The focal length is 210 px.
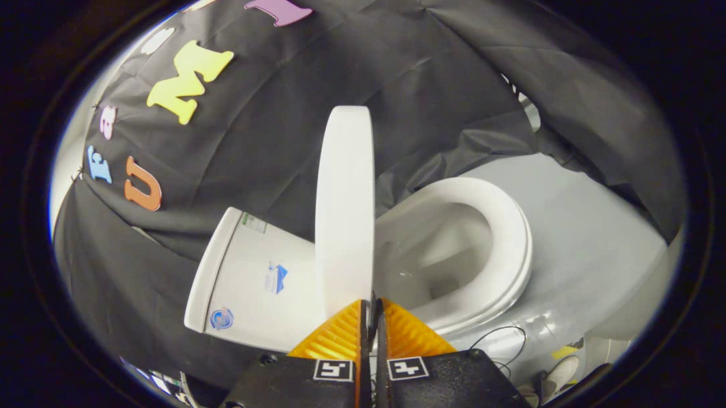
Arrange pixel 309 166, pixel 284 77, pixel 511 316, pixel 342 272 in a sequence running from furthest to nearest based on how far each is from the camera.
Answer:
pixel 309 166, pixel 284 77, pixel 511 316, pixel 342 272

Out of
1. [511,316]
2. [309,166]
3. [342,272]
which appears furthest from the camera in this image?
[309,166]

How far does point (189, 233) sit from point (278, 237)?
77.7 centimetres

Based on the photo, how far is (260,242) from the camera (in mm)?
477

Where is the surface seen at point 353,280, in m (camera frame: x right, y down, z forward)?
(-0.006, 0.053, 0.122)

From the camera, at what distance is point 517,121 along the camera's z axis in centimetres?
66.2

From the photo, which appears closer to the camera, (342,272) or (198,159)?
(342,272)

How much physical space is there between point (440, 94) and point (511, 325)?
964 millimetres

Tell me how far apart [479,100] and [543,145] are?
34.3 cm

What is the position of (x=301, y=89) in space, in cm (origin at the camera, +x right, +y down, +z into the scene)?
(-23.4, -49.9, 67.5)

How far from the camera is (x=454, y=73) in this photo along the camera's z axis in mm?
612

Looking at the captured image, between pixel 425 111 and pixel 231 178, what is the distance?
0.910m

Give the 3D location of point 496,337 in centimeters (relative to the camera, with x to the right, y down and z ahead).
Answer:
(35.9, 40.8, 37.6)

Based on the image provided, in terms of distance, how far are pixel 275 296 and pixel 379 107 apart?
84.3 centimetres

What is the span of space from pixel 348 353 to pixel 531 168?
0.899m

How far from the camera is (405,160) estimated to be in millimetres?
963

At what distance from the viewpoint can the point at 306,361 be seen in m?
0.061

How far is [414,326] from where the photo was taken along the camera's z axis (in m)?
0.095

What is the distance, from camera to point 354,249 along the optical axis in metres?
0.123

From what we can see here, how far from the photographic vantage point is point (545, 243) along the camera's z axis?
1.495 ft

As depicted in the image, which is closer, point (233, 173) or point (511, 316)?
point (511, 316)

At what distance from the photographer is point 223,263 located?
1.170ft
